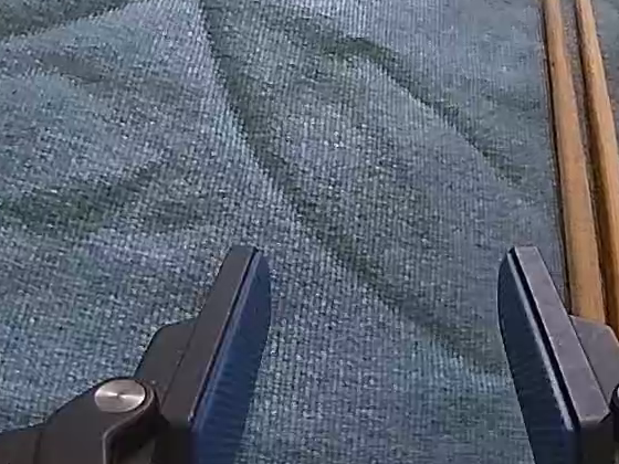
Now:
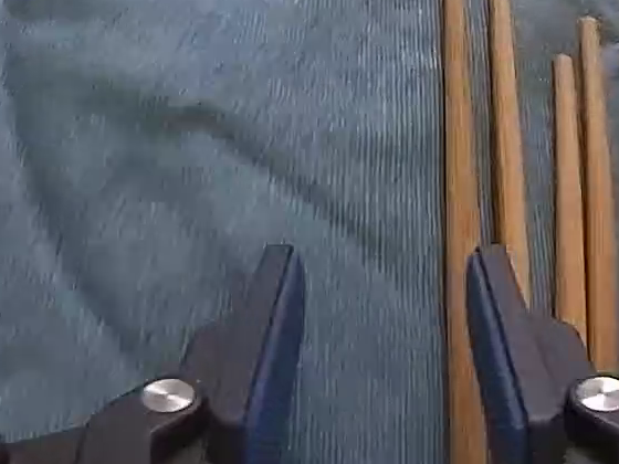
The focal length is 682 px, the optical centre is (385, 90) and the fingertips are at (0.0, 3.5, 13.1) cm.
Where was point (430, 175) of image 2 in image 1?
[543, 124]
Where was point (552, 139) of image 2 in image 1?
out of view
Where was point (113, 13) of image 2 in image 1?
out of view
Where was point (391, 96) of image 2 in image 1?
[509, 64]
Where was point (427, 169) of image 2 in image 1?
[540, 119]
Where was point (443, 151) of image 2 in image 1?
[552, 108]
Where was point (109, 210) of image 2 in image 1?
[293, 104]
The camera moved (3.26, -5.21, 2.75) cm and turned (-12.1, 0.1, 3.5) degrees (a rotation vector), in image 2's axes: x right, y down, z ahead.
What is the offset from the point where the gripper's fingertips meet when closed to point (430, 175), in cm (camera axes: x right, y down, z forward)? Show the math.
Match in image 1: (543, 124)
Lens distortion: small
Without the rotation = (543, 124) rotated by (12.1, -0.1, -3.5) degrees = (541, -31)
Disparity in y = -31 - 175 = -206 px
Pixels from centre = -31 - 90 = -121 px
Depth = (focal length * move down - pixels from centre * move ahead) / disparity = (682 * (-5.21) - (-121) * 2.75) / (-206) = (-3553.22 - (-332.75)) / (-206) = -3220.47 / (-206) = 15.6 cm
Right of the camera = (x - centre x) * depth / focal length = (430 - 385) * 15.6 / 682 = 1.0 cm
Down from the camera = (y - centre y) * depth / focal length = (175 - 90) * 15.6 / 682 = 1.9 cm
Offset = (right, down, depth) - fingertips = (1.0, 1.9, 15.6) - (0.0, 3.5, 13.1) = (1.0, -1.6, 2.5) cm
Is that point where the fingertips would close? no
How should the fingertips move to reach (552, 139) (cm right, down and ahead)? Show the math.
Match in image 1: out of view, so can't triangulate
Estimated depth ~ 17.1 cm
Right of the camera = (x - centre x) * depth / focal length = (552 - 385) * 17.1 / 682 = 4.2 cm
Down from the camera = (y - centre y) * depth / focal length = (139 - 90) * 17.1 / 682 = 1.2 cm
Offset = (right, down, depth) - fingertips = (4.2, 1.2, 17.1) - (0.0, 3.5, 13.1) = (4.2, -2.3, 4.0) cm
Is that point where the fingertips would close? no
